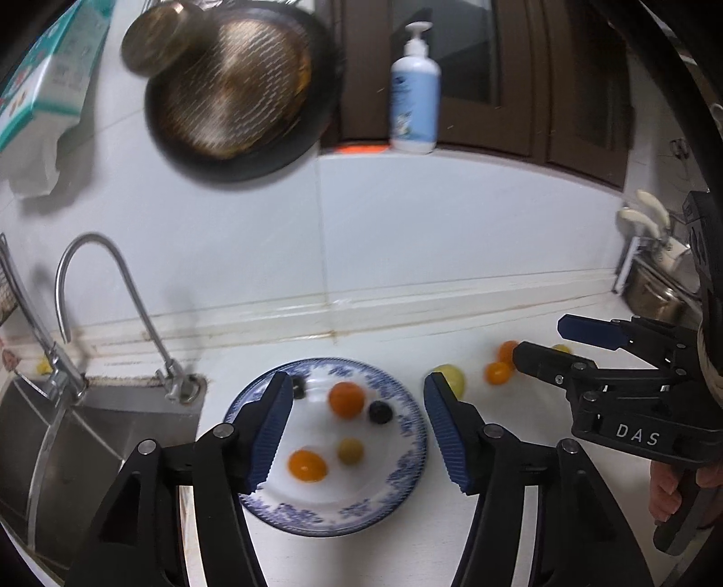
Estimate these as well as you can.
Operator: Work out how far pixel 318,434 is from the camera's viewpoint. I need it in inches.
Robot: 11 in.
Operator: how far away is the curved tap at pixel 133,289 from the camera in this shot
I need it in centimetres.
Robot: 23 cm.
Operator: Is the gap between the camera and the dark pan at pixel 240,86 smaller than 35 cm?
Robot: Yes.
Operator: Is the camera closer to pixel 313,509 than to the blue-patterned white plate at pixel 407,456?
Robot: Yes.
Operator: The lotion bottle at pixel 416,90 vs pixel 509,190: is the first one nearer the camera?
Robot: Yes.
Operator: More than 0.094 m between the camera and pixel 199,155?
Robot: Yes.
